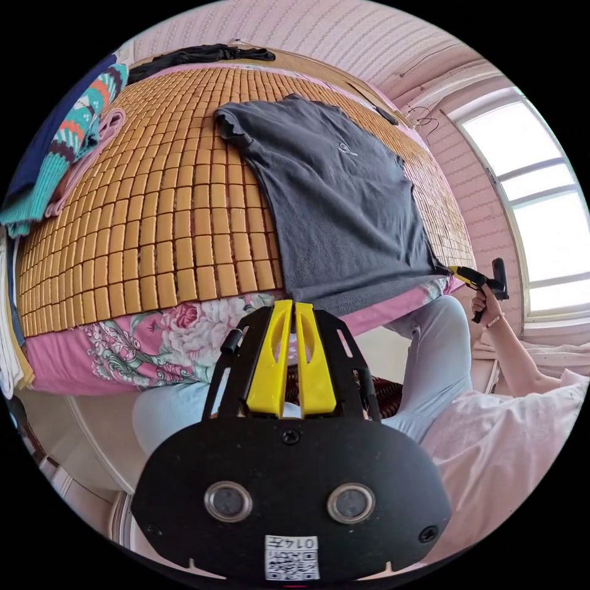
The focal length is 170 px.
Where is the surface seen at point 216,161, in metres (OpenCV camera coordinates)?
(-0.139, -0.244, 0.221)

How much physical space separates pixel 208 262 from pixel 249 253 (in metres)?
0.060

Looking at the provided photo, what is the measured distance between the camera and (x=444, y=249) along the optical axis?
0.548 m

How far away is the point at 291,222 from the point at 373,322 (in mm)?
272

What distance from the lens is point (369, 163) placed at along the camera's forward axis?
396 mm

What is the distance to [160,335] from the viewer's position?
0.187 metres

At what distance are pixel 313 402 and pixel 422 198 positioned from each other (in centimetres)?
83.1

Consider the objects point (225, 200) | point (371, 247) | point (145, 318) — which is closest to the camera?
point (145, 318)

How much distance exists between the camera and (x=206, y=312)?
0.695 ft

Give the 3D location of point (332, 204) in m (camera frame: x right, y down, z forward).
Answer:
(0.070, -0.193, 0.306)

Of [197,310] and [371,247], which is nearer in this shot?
[197,310]

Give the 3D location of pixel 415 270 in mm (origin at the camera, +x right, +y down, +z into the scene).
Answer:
(332, -89, 413)

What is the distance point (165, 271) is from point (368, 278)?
0.351m

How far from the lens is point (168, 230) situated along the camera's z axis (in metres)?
0.193

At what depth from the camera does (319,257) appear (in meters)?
0.287

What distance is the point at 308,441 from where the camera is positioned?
4.5cm

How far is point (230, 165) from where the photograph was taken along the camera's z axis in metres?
0.233

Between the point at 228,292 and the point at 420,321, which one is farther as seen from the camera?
the point at 420,321

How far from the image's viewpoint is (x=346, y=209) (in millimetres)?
322

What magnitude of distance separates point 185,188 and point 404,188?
634mm

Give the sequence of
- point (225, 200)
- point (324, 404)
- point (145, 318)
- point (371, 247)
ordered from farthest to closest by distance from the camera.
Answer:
point (371, 247) > point (225, 200) > point (145, 318) > point (324, 404)

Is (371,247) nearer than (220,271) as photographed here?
No

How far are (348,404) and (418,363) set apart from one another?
0.517m
